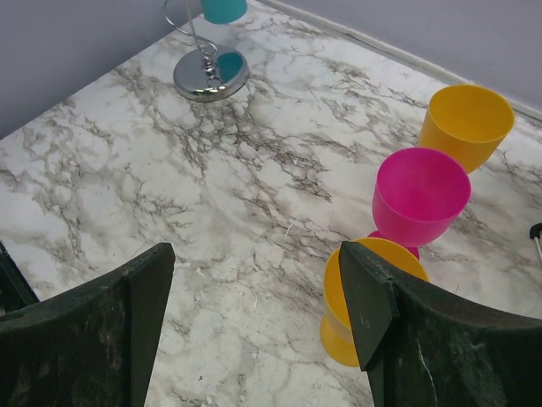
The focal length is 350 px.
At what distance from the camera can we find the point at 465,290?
0.42 meters

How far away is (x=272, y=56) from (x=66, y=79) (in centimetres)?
42.5

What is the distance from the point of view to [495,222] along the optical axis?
1.529 ft

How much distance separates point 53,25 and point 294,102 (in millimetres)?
472

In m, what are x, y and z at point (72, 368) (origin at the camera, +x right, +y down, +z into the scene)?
(-0.041, 0.034, 0.071)

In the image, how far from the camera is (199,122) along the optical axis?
24.35 inches

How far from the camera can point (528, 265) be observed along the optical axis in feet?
1.42

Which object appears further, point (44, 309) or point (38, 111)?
point (38, 111)

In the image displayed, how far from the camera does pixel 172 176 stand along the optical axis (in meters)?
0.56

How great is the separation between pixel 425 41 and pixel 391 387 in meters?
0.69

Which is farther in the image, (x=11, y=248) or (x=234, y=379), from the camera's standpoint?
(x=11, y=248)

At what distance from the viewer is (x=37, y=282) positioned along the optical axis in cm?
48.1

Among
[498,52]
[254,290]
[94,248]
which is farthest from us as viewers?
[498,52]

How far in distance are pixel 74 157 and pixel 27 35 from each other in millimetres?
243

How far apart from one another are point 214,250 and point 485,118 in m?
0.37

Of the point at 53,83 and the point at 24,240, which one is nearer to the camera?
the point at 24,240

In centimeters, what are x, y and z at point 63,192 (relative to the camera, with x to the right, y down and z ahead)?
(-33.9, -1.9, 56.4)

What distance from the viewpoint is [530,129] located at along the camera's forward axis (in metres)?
0.55

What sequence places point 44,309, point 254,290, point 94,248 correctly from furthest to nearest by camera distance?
point 94,248 > point 254,290 > point 44,309

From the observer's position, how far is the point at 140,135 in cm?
61.5

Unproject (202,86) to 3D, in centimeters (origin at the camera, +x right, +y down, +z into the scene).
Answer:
(-12.6, -21.5, 64.2)

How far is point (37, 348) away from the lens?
0.199ft

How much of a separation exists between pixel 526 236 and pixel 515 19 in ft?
1.07
